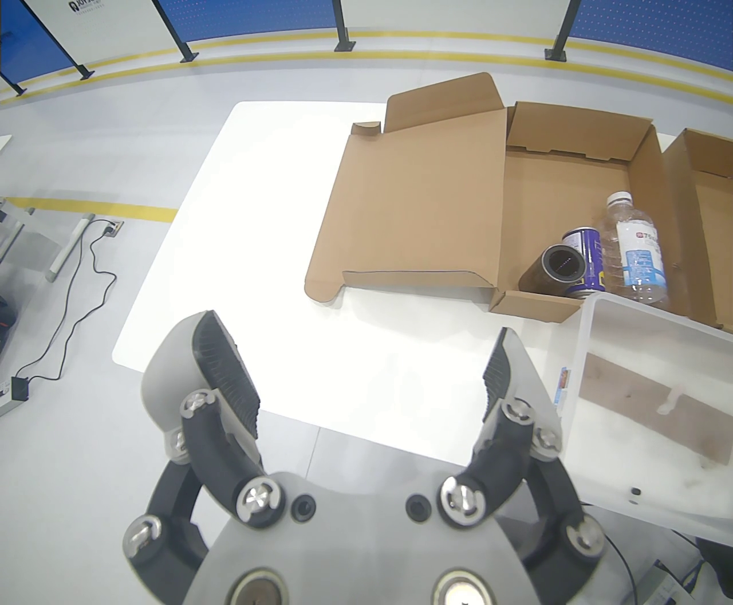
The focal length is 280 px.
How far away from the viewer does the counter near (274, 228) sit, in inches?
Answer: 19 inches
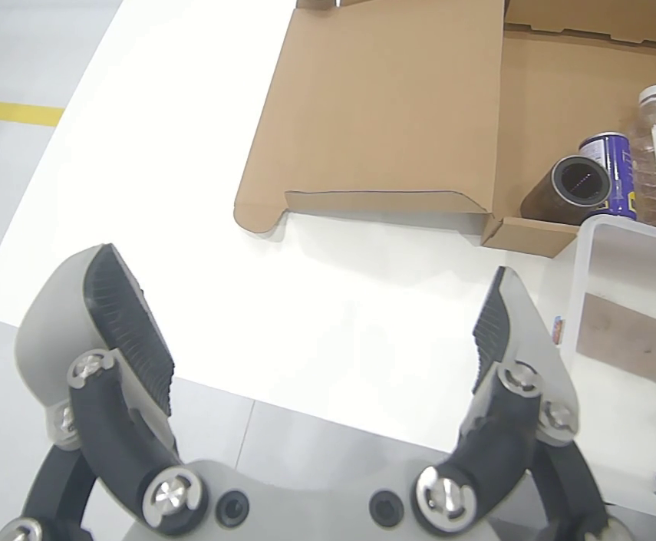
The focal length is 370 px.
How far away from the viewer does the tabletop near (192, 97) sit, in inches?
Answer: 18 inches
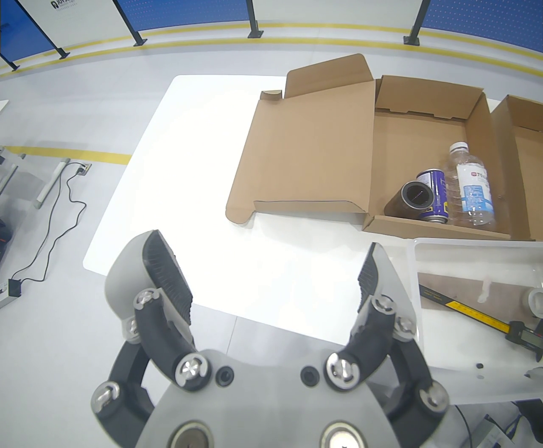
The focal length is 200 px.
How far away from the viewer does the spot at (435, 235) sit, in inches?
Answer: 13 inches
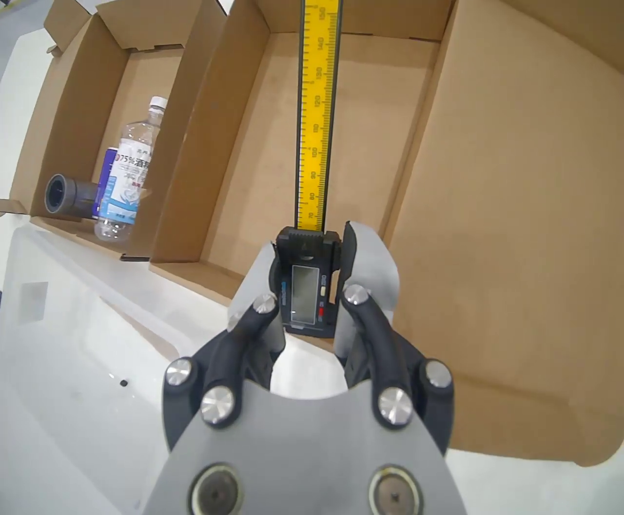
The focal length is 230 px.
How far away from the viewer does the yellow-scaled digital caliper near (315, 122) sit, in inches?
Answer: 4 inches
